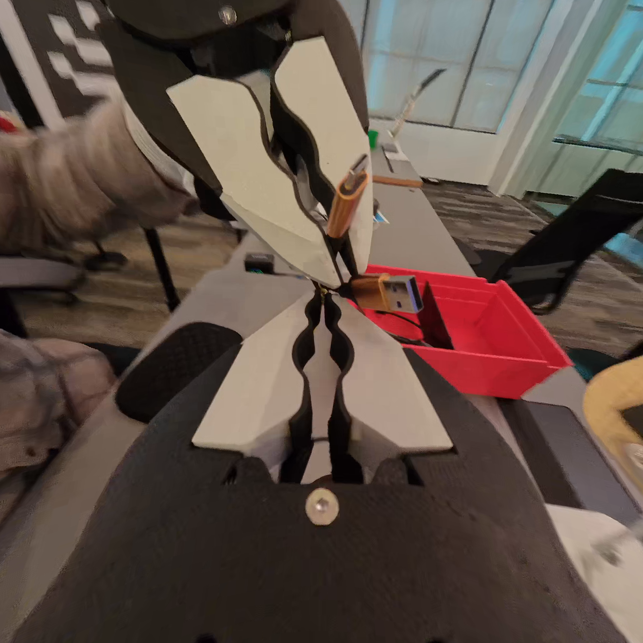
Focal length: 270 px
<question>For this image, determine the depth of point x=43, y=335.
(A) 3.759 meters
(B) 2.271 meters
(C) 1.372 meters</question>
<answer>(C)</answer>
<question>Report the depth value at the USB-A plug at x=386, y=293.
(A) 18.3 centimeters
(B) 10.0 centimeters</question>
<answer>(B)</answer>
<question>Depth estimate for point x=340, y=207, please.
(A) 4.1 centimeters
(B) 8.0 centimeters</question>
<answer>(B)</answer>
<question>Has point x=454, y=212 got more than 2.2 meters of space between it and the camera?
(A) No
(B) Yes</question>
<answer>(B)</answer>
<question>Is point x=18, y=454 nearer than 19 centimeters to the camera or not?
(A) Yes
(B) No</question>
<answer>(B)</answer>
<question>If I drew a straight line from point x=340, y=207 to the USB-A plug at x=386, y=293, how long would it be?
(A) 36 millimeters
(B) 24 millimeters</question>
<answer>(A)</answer>
